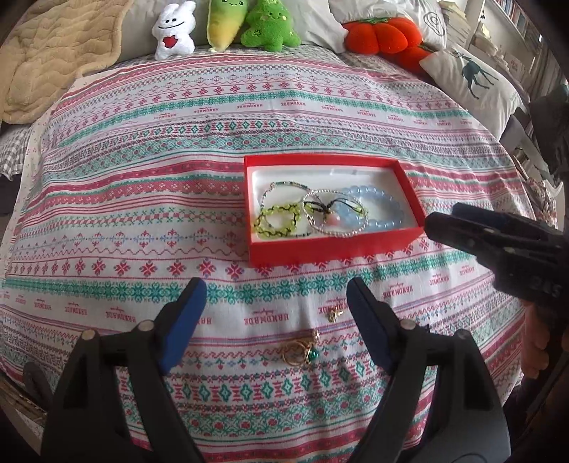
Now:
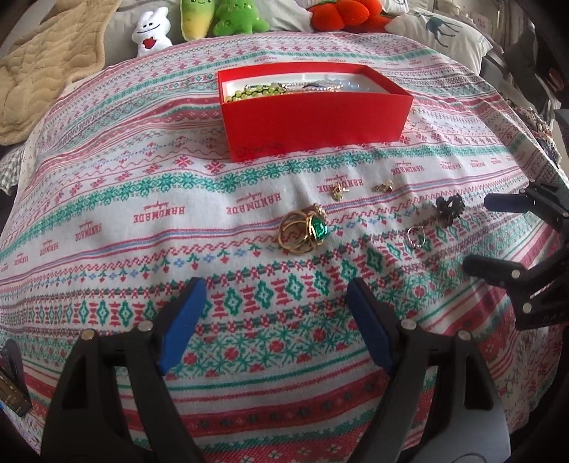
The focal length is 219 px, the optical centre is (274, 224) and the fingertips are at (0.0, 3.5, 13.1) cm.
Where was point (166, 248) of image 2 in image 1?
[198, 351]
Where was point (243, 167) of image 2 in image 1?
[260, 279]
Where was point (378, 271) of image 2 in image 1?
[344, 381]
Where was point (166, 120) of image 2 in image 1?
[184, 188]
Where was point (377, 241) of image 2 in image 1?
[350, 360]
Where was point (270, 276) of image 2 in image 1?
[272, 379]
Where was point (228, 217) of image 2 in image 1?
[245, 327]
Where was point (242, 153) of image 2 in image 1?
[260, 265]
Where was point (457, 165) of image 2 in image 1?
[445, 277]
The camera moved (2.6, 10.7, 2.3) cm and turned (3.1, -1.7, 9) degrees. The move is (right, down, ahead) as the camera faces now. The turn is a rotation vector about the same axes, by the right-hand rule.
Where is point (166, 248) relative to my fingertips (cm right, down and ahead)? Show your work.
In image 1: (198, 351)
Lens distortion: too large to triangulate
Estimated depth ≈ 12.5 cm
Right of the camera ≈ -6.8 cm
Down from the camera ≈ 1.5 cm
From the fingertips = (right, down, depth) − fingertips = (-6.8, 1.5, 12.5) − (0.0, 3.5, 13.1) = (-6.8, -2.0, -0.6) cm
Would closing now pinch that exact spot? no
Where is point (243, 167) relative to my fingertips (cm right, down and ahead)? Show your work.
In image 1: (260, 279)
Lens distortion: small
Without the rotation = (260, 279) rotated by (-3.1, 1.7, -9) degrees = (276, 293)
Disparity in y = 293 − 167 = 126 px
Pixels from centre = 293 − 224 = 69 px
Depth = (focal length × move down − pixels from centre × move ahead) ÷ disparity = (219 × 10.7 − 69 × 2.3) ÷ 126 = (2343.3 − 158.7) ÷ 126 = 2184.6 ÷ 126 = 17.3 cm
Right of the camera ≈ -2.5 cm
Down from the camera ≈ -4.7 cm
From the fingertips = (right, down, depth) − fingertips = (-2.5, -4.7, 17.3) − (0.0, 3.5, 13.1) = (-2.5, -8.2, 4.2) cm
Would closing now pinch that exact spot? no
